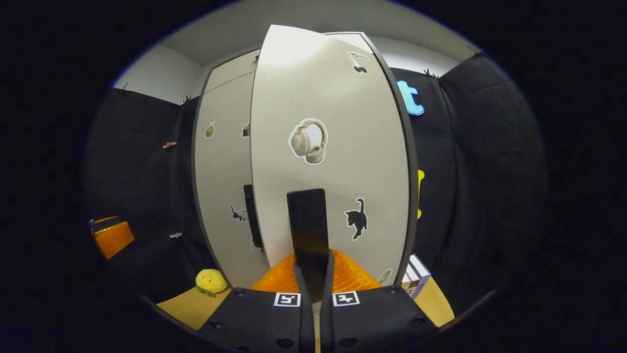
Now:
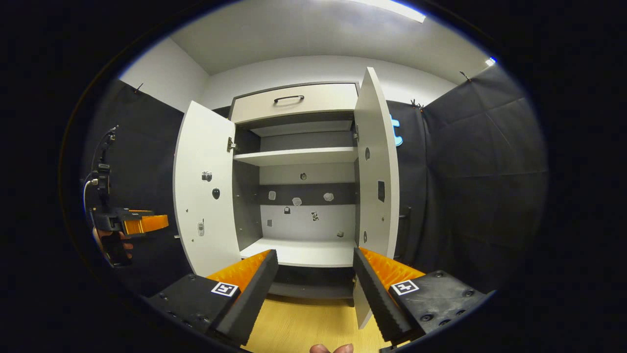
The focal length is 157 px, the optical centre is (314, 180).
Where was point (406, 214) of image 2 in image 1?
[431, 195]
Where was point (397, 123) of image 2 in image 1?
[414, 91]
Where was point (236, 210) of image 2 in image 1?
hidden
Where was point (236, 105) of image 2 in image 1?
[212, 76]
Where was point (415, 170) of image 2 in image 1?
[441, 144]
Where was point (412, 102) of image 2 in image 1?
[426, 72]
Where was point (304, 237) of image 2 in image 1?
hidden
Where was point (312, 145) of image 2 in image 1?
hidden
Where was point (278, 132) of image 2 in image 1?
hidden
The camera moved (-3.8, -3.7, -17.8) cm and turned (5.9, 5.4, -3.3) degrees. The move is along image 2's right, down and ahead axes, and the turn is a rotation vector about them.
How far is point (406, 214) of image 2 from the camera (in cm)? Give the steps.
In image 1: (431, 195)
Lens distortion: too large to triangulate
Depth by eye ≈ 80.4 cm
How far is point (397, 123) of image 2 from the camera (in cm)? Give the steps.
In image 1: (414, 91)
Lens distortion: too large to triangulate
Depth by eye ≈ 85.6 cm
